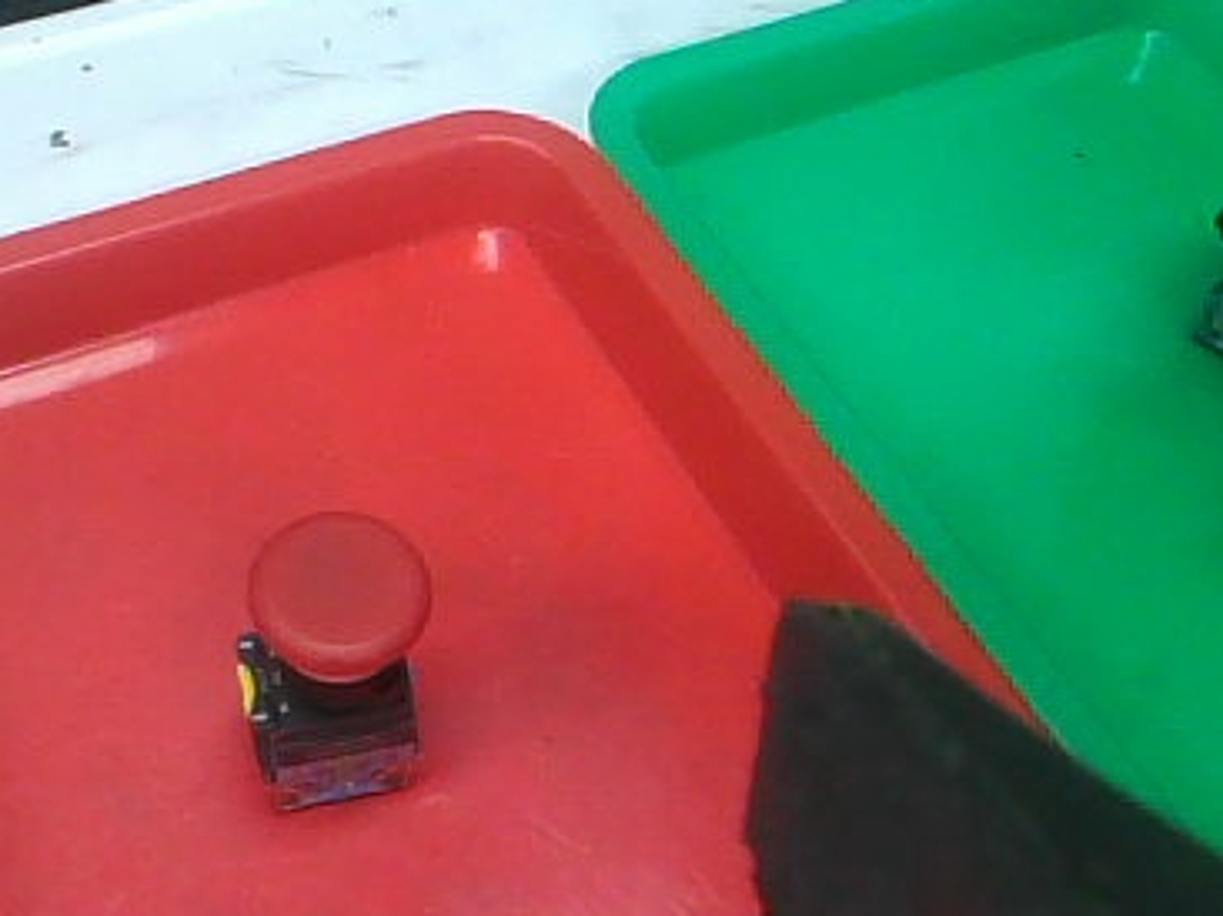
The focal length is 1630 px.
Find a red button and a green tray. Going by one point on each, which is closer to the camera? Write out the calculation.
Red button: pixel (339, 576), depth ≈ 33.9 cm
Green tray: pixel (947, 188), depth ≈ 53.7 cm
Comparison: 33.9 < 53.7
Closer to the camera: red button
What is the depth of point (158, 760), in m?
0.391
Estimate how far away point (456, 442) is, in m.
0.458
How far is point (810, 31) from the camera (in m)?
0.542
